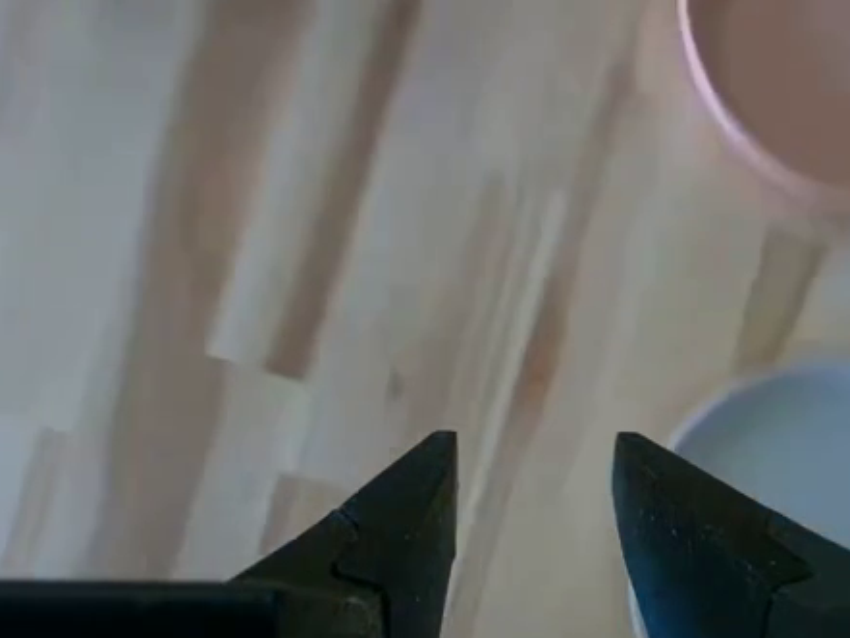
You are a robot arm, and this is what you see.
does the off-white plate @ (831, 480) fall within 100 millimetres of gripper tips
no
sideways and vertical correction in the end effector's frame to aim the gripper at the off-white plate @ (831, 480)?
157 millimetres to the right and 106 millimetres down
